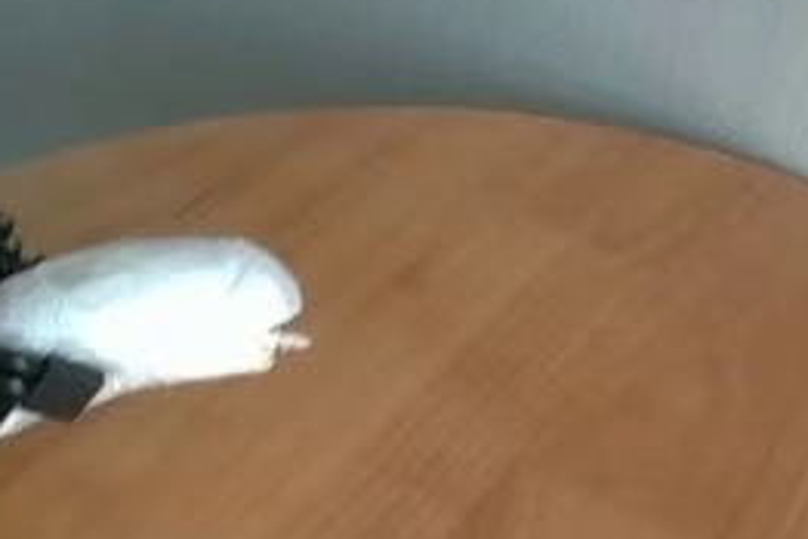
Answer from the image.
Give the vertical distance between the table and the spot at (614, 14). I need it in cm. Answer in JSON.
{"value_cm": 3.3}

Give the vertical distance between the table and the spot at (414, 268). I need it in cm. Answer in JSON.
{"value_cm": 0.0}

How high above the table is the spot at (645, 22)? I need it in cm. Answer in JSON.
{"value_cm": 3.6}

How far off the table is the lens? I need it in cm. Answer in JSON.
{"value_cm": 30.1}

